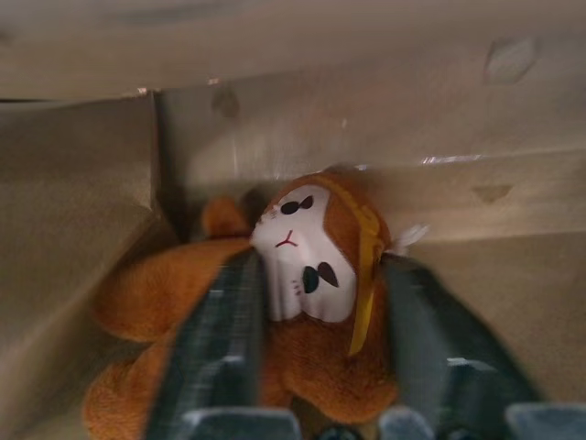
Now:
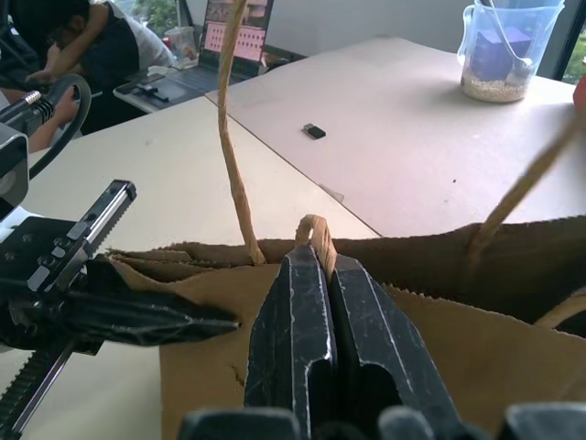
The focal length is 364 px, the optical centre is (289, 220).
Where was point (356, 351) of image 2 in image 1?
on the gripper
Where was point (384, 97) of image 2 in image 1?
out of view
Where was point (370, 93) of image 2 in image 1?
out of view
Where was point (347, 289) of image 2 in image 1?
on the gripper
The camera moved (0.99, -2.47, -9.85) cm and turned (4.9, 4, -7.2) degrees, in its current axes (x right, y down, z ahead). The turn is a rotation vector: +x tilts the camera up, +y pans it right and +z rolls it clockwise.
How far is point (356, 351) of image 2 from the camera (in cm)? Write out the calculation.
In image 1: it moves with the camera, so can't triangulate
Estimated depth ≈ 6.0 cm
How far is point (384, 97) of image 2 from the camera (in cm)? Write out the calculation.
In image 1: out of view, so can't triangulate
Estimated depth ≈ 51.3 cm
